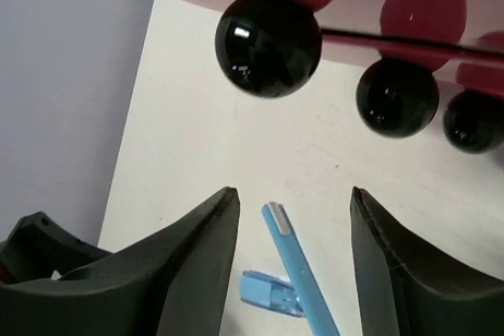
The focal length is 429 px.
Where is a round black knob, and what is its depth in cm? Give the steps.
Pixel: (270, 44)
Opposite edges: (216, 30), (318, 61)
Apparent span = √((318 - 216)² + (61 - 30)²) = 107 px
Physical span ≈ 2.8 cm
Distance from the camera = focal length × physical span / apparent span = 429 × 2.8 / 107 = 11.2 cm
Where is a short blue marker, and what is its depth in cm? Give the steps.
Pixel: (266, 292)
Opposite edges: (268, 310), (278, 278)
Apparent span = √((278 - 268)² + (310 - 278)²) = 34 px
Physical span ≈ 2.6 cm
Distance from the camera = focal length × physical span / apparent span = 429 × 2.6 / 34 = 32.8 cm
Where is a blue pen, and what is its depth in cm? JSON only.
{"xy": [306, 288], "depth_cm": 31.0}
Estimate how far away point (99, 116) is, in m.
0.765
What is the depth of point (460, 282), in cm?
7.2
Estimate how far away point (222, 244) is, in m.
0.123
